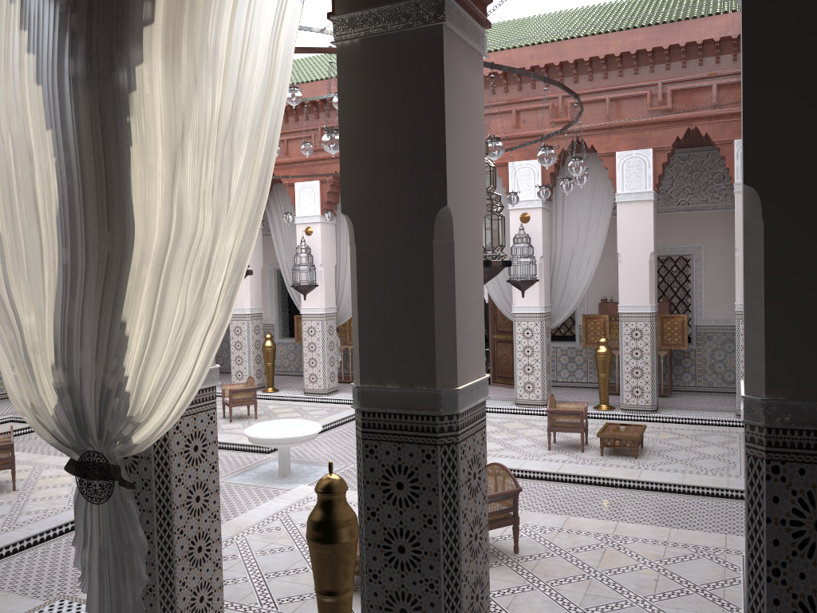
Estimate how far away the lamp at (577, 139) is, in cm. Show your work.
Edges: (576, 102), (581, 186)
Actual size ≈ 37.1 cm
Apparent size = sqrt((581 - 576)^2 + (186 - 102)^2) = 84 px
Focal length ≈ 710 px
Distance from the camera = focal length * actual size / apparent size = 710 * 37.1 / 84 = 313.6 cm
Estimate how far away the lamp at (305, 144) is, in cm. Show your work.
Edges: (305, 101), (305, 156)
Actual size ≈ 34.7 cm
Apparent size = 156 - 101 = 55 px
Distance from the camera = focal length * actual size / apparent size = 710 * 34.7 / 55 = 447.9 cm
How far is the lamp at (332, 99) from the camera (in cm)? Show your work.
Edges: (330, 58), (330, 154)
Actual size ≈ 32.5 cm
Apparent size = 154 - 58 = 96 px
Distance from the camera = focal length * actual size / apparent size = 710 * 32.5 / 96 = 240.4 cm
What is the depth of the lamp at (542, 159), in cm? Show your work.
Edges: (544, 140), (539, 199)
Actual size ≈ 34.3 cm
Apparent size = sqrt((544 - 539)^2 + (199 - 140)^2) = 59 px
Distance from the camera = focal length * actual size / apparent size = 710 * 34.3 / 59 = 412.8 cm
